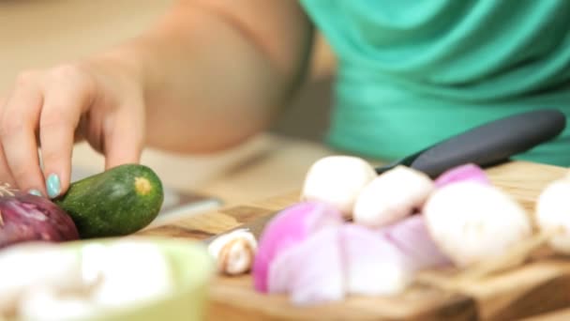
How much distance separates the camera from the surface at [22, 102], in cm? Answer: 88.1 centimetres
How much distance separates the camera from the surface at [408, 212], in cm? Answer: 70.4 centimetres
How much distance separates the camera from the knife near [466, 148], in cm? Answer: 83.7 centimetres
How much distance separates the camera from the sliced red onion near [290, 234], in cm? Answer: 66.5 centimetres
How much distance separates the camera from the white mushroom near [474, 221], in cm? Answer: 65.3 centimetres
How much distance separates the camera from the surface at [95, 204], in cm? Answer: 78.2 centimetres
